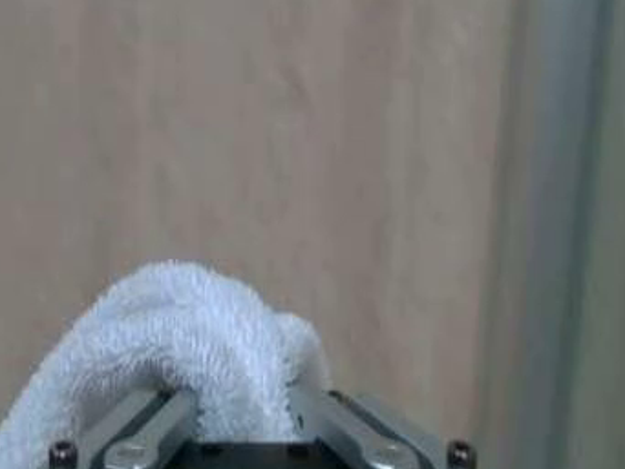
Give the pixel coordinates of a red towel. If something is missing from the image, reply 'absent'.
absent

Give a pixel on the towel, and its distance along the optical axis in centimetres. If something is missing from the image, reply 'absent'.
(150, 364), 17 cm

